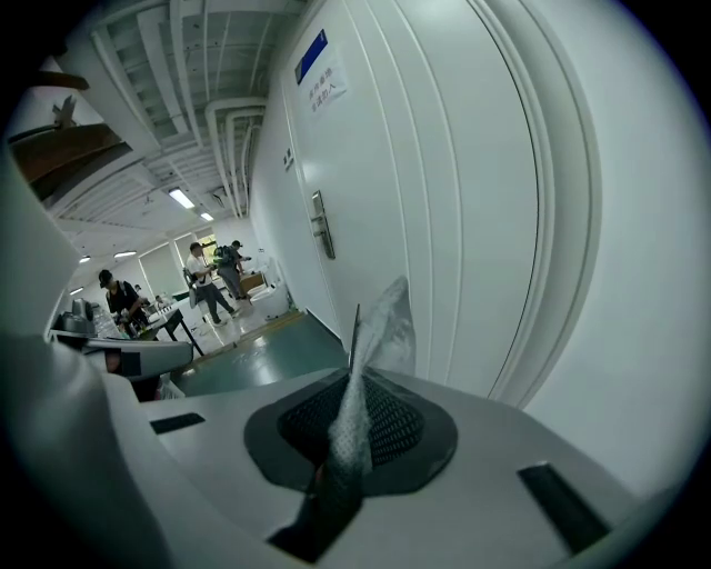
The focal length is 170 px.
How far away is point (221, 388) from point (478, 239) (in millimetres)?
1898

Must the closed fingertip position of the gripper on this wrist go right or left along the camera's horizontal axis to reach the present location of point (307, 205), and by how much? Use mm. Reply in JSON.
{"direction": "left", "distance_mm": 271}

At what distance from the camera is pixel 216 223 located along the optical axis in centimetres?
409.1

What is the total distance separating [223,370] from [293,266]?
4.305 feet

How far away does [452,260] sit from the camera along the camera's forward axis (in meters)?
0.371

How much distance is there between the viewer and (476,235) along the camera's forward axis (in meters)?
0.305

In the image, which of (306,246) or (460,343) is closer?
(460,343)

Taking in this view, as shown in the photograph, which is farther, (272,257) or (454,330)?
(272,257)

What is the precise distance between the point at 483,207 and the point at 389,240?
0.932ft

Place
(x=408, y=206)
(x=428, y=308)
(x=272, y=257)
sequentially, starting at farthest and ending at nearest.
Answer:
1. (x=272, y=257)
2. (x=428, y=308)
3. (x=408, y=206)

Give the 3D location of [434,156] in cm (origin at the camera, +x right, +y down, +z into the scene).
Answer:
(17.4, -28.6, 29.5)

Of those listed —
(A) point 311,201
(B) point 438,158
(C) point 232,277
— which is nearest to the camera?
(B) point 438,158

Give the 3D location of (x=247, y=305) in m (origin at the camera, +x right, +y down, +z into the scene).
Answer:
(-2.613, 0.468, 3.598)

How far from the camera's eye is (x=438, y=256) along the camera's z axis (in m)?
0.399

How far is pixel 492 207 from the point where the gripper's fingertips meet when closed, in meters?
0.372

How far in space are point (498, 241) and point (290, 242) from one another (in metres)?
1.633

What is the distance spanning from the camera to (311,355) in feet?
4.468

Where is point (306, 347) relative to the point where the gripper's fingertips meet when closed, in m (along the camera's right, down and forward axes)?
(-0.459, 0.523, 1.368)

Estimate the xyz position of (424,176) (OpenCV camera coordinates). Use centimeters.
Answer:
(16.1, -25.7, 33.7)

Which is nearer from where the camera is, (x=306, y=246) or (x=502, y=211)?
(x=502, y=211)

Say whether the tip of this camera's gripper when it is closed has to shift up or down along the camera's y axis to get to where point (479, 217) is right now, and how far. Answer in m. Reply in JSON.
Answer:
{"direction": "up", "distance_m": 0.193}

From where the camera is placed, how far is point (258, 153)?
1.532m

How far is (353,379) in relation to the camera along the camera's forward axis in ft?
0.316

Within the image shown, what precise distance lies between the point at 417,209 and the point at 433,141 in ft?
0.542

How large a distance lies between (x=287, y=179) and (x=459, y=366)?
57.79 inches

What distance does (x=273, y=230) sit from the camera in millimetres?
2104

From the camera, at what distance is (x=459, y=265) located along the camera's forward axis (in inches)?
14.27
